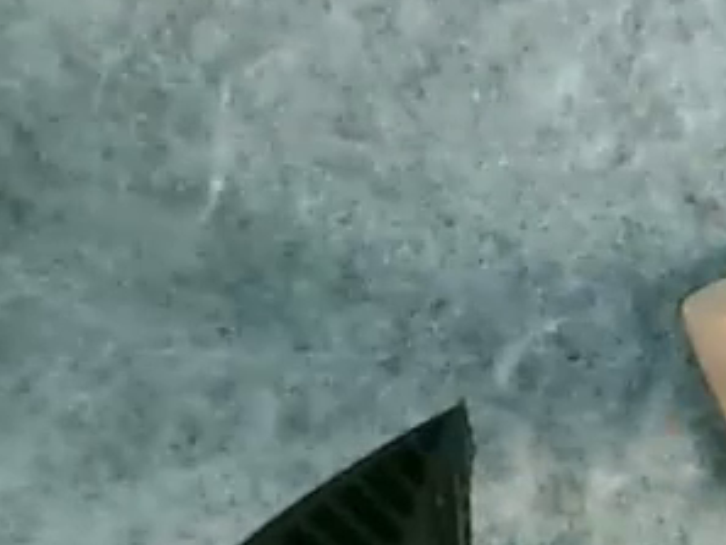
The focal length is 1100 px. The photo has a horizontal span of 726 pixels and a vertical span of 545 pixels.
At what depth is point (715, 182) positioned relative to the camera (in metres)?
0.115

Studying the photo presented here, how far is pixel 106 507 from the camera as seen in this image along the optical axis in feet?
0.478

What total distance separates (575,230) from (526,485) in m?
0.034

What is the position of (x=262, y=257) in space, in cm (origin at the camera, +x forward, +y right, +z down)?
(12.7, -1.1, -0.2)

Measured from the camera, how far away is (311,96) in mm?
118

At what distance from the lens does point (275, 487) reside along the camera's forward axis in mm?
141

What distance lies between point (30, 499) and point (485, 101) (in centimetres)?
7.8

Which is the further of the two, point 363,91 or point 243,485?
point 243,485

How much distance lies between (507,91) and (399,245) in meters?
0.021

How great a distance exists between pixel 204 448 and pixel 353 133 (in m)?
0.046

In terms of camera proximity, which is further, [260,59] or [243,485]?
[243,485]

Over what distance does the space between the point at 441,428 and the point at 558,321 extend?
1.8cm

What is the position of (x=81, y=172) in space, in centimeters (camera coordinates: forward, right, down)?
(12.7, -3.0, -1.1)

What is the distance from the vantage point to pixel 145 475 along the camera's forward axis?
14.3cm

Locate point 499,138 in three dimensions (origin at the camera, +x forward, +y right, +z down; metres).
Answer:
(0.117, 0.015, -0.014)

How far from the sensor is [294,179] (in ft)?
0.403

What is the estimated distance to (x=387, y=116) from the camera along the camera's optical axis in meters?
0.118

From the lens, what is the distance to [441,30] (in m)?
0.113

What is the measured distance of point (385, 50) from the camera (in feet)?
0.378

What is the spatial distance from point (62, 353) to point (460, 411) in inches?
1.90

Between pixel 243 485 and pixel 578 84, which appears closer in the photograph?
pixel 578 84
